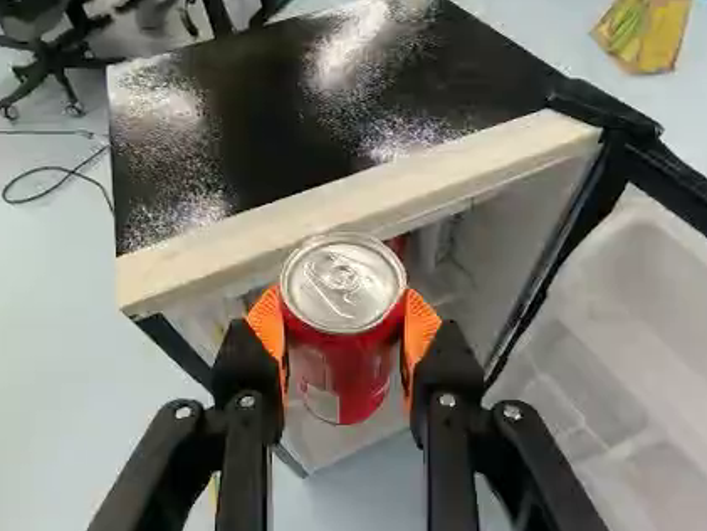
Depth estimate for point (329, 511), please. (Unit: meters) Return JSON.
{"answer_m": 0.898}
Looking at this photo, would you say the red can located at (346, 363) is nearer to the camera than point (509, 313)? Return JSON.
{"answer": true}
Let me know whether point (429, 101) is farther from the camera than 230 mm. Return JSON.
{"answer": true}
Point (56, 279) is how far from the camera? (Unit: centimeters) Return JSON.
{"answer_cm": 129.8}
